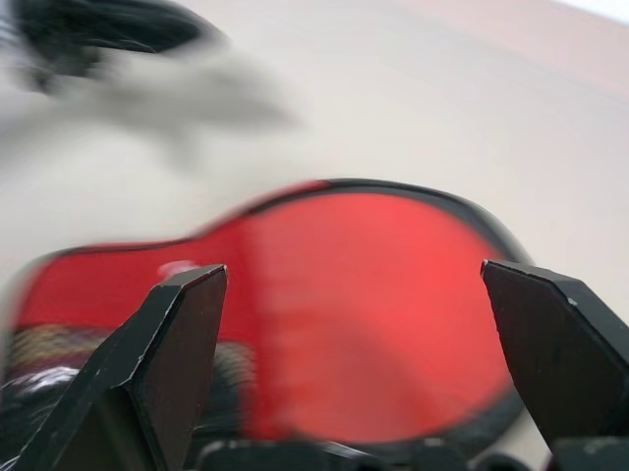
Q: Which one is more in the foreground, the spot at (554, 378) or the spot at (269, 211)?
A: spot at (554, 378)
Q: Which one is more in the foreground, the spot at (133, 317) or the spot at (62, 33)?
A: spot at (133, 317)
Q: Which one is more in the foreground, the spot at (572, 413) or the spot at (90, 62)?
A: spot at (572, 413)
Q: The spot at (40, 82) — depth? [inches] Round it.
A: 10
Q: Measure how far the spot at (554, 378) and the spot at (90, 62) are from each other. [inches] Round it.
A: 12
